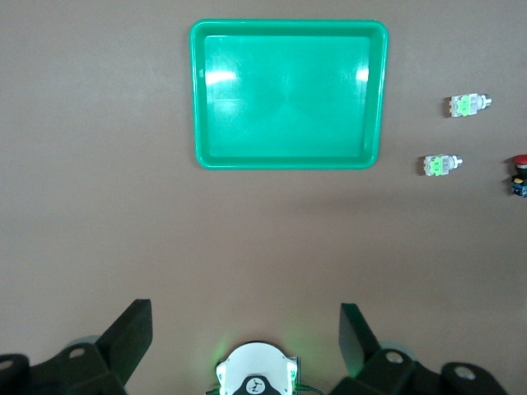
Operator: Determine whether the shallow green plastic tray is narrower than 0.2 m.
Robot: No
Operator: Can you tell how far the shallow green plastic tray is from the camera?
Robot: 0.579 m
